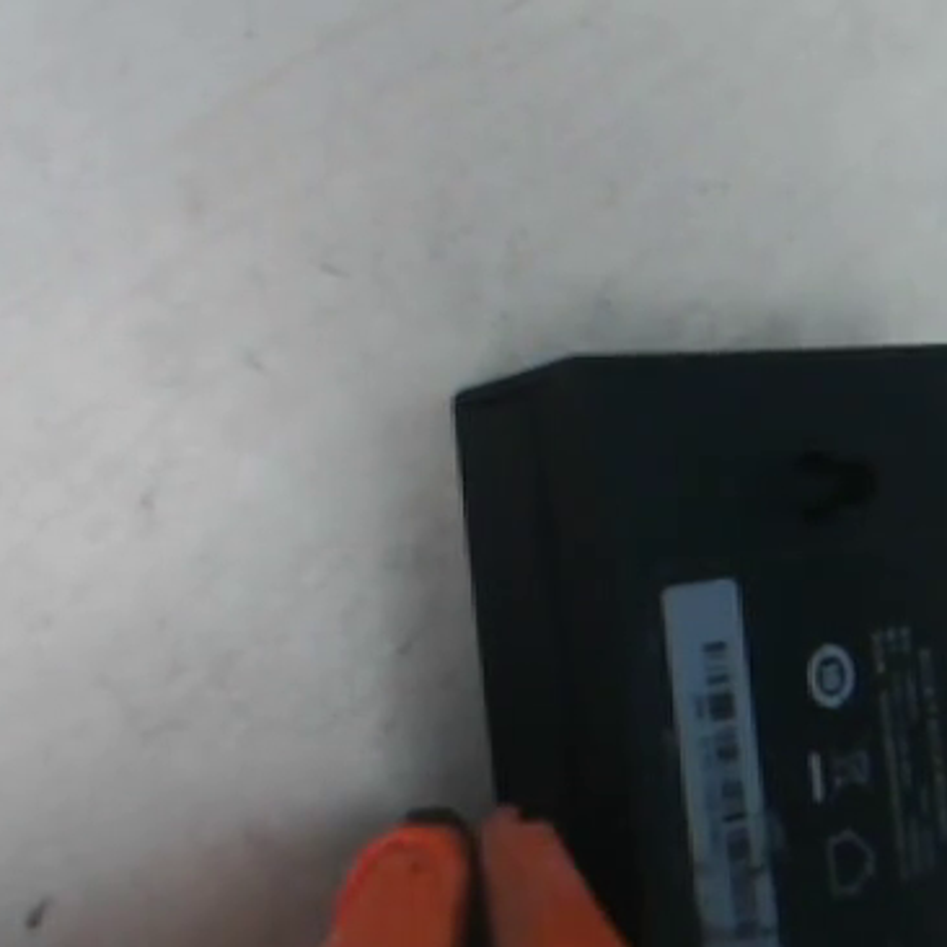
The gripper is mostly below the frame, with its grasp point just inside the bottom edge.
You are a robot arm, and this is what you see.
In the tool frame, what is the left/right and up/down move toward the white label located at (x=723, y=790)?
Just 0.9 in right and 0.4 in up.
